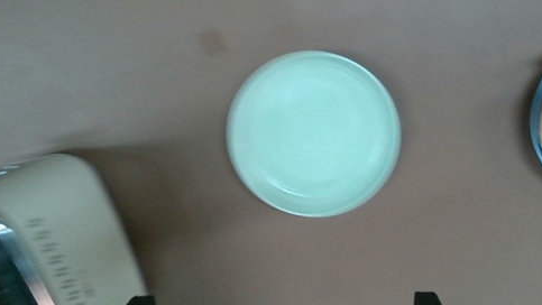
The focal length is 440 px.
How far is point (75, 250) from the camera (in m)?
0.44
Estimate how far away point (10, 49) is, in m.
0.50
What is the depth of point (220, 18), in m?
0.50
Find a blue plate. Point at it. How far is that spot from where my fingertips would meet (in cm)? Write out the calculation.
Where the fingertips would meet: pixel (288, 303), depth: about 16.4 cm
Blue plate: pixel (313, 120), depth: about 52.9 cm
Forward = object depth - fingertip depth = 52.9 - 16.4 = 36.5 cm
Right of the fingertips: about 0.8 cm
Down from the fingertips: about -8.5 cm
Distance = sqrt(forward^2 + right^2 + down^2) = sqrt(36.5^2 + 0.8^2 + (-8.5)^2) = 37.5 cm
